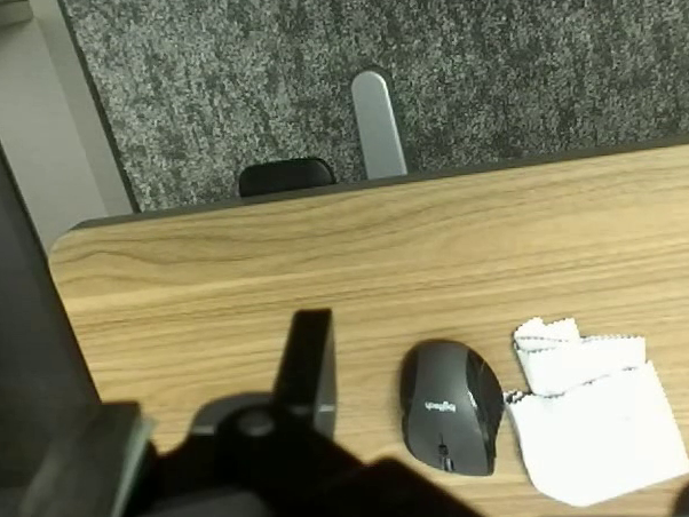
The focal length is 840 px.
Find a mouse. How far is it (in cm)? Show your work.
Pixel: (450, 406)
Edges: (452, 341), (452, 474)
Size in the image = 474 − 341 = 133 px
Real size ≈ 9.0 cm
Distance from the camera = focal length × real size ÷ size in the image = 840 × 9.0 ÷ 133 = 56.8 cm
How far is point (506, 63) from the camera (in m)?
1.267
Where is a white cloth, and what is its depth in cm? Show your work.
Pixel: (599, 434)
Edges: (514, 428), (660, 379)
Size in the image = √((660 − 514)² + (428 − 379)²) = 154 px
Real size ≈ 10.2 cm
Distance from the camera = focal length × real size ÷ size in the image = 840 × 10.2 ÷ 154 = 55.6 cm
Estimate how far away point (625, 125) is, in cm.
126.1
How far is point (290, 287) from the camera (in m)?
0.593
